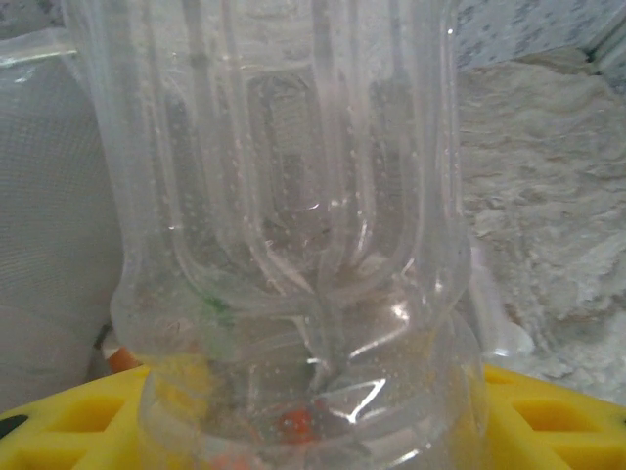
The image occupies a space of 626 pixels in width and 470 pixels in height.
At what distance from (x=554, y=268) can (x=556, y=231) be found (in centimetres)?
5.5

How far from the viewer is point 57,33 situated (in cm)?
16.0

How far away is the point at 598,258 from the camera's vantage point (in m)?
0.504

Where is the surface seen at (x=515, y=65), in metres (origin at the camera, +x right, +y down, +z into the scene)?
(0.322, -0.277, 0.617)

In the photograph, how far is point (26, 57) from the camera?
0.513 feet

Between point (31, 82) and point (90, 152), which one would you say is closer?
point (31, 82)

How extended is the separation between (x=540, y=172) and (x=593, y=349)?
242 millimetres

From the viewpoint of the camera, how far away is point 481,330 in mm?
440

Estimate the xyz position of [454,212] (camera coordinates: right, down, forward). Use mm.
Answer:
(174, -29, 487)

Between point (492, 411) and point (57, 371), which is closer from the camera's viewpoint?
point (492, 411)

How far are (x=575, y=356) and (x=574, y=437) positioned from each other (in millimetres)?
484

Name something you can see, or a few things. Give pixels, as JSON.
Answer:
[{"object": "clear bottle", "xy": [294, 216]}]

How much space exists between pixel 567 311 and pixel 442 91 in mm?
328

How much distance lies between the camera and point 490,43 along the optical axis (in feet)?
1.828

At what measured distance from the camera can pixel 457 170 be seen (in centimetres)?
51.3

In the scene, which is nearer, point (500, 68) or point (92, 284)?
point (92, 284)

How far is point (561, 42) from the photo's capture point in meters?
0.639

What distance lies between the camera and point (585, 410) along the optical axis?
6.5cm
